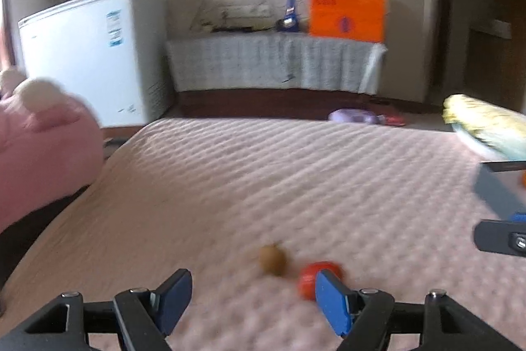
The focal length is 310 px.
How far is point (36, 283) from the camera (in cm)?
23.0
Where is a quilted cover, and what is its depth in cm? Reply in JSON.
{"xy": [192, 195], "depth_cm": 34.6}
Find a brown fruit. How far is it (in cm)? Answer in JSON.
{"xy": [272, 258], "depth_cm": 24.3}
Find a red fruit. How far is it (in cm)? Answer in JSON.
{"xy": [307, 277], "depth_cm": 21.7}
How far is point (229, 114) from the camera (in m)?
1.805
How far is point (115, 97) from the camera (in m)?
1.569
